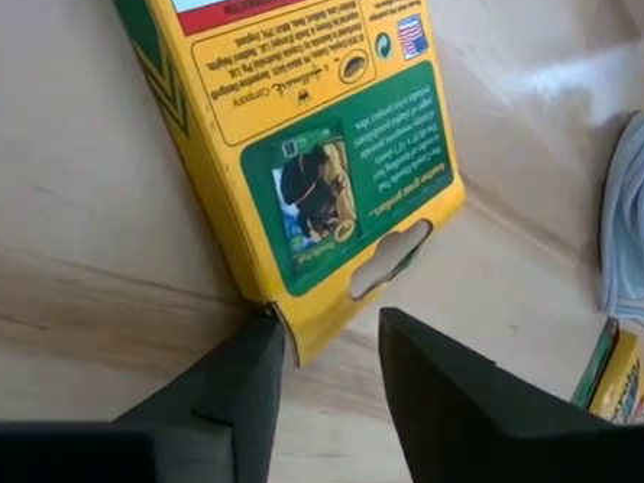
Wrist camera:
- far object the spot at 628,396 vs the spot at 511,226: The spot at 628,396
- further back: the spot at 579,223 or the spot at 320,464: The spot at 579,223
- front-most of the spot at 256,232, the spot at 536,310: The spot at 256,232
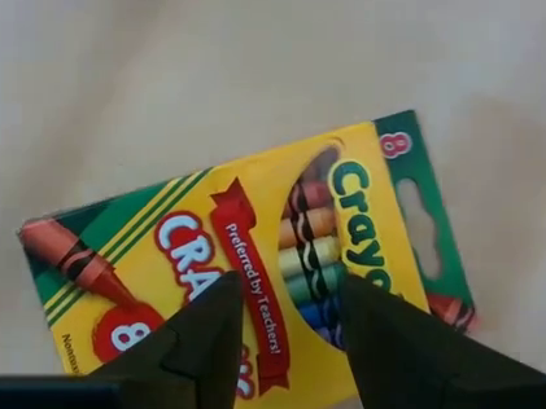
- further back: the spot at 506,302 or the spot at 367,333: The spot at 506,302
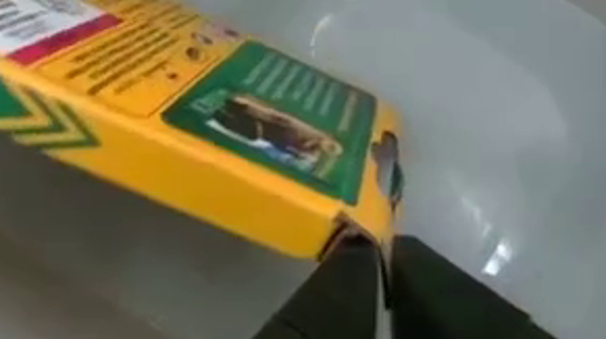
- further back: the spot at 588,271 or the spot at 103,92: The spot at 588,271
